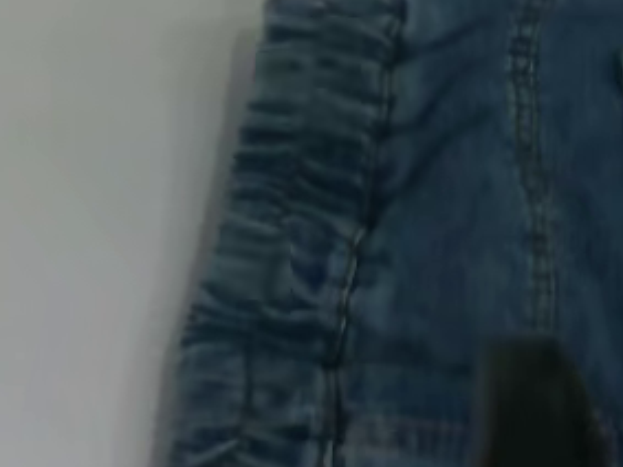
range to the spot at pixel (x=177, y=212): 388 millimeters
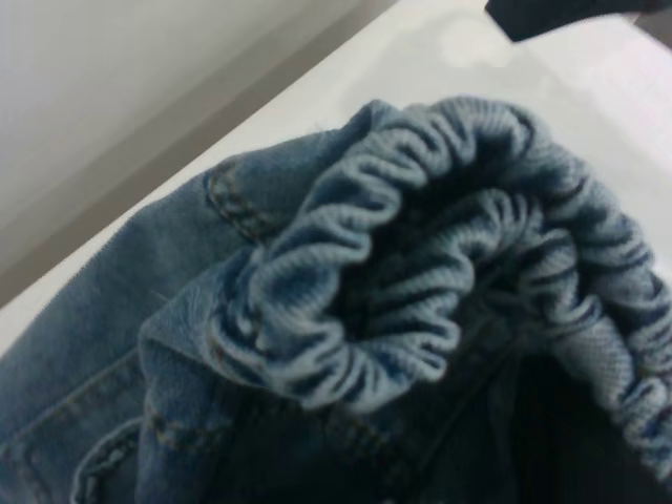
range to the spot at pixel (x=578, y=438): 93 millimeters
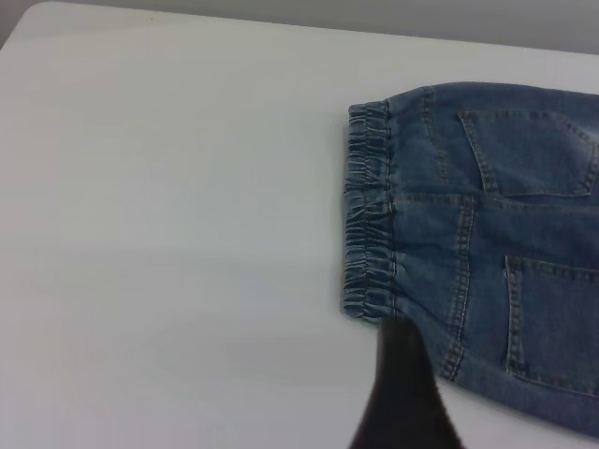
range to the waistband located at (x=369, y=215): 518 millimeters
